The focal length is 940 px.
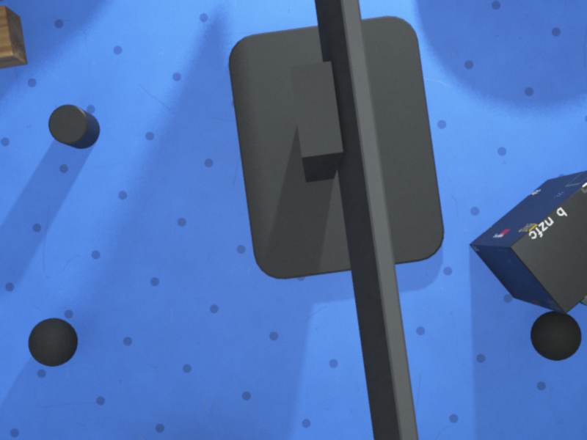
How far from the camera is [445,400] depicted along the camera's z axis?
0.838 metres

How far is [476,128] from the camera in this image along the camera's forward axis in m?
0.841

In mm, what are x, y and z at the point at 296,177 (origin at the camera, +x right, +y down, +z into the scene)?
(2, -37, 834)

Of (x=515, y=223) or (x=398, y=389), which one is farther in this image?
(x=515, y=223)

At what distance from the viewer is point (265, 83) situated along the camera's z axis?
0.836m

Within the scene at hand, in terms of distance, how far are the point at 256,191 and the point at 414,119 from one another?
0.153 m

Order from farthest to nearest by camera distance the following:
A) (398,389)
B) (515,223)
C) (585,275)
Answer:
(515,223) > (585,275) > (398,389)

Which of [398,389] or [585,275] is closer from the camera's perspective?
[398,389]

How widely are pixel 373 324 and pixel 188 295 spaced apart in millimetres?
359

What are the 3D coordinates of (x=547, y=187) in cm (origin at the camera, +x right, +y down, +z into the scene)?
(21.4, -2.7, 79.2)

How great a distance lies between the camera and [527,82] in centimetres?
84.1

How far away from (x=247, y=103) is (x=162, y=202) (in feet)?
0.383

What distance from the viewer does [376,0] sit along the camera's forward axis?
845 millimetres

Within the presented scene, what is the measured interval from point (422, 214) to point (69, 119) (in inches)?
12.45

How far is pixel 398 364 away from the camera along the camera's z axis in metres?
0.410

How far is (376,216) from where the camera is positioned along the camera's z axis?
411 millimetres

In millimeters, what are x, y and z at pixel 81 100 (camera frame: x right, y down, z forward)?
(-192, -108, 850)

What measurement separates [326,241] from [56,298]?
0.248 metres

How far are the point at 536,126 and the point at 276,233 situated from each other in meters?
0.250

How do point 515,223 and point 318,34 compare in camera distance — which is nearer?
point 515,223

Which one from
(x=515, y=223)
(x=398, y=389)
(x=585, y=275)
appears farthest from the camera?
(x=515, y=223)

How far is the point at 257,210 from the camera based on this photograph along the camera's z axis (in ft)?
2.738

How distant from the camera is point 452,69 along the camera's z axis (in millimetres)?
843
